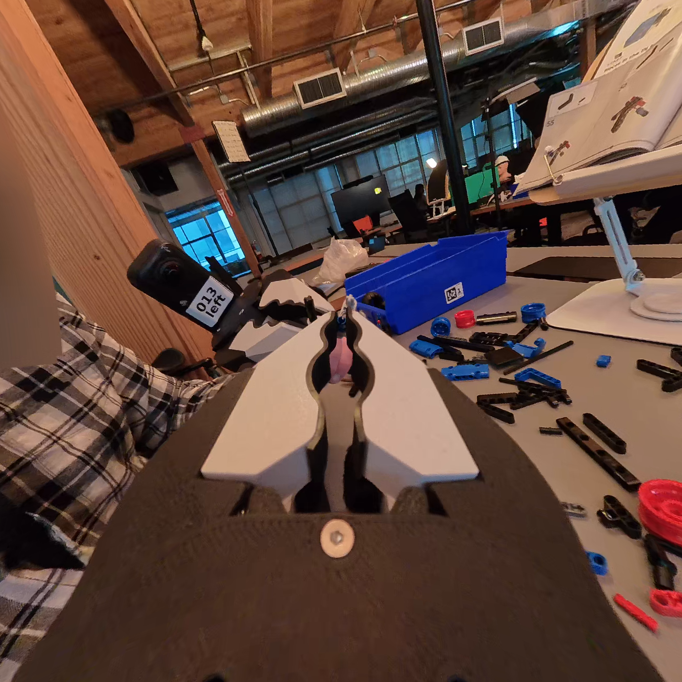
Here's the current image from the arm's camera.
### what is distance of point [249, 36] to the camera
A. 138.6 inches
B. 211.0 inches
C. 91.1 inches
A. 138.6 inches

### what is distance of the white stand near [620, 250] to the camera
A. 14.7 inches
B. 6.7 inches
A. 14.7 inches

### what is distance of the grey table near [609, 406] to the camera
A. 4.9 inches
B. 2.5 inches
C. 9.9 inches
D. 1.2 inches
C. 9.9 inches

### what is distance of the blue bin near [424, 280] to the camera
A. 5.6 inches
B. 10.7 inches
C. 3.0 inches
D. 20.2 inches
D. 20.2 inches

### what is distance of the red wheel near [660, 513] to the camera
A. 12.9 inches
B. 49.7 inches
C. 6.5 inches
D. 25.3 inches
C. 6.5 inches

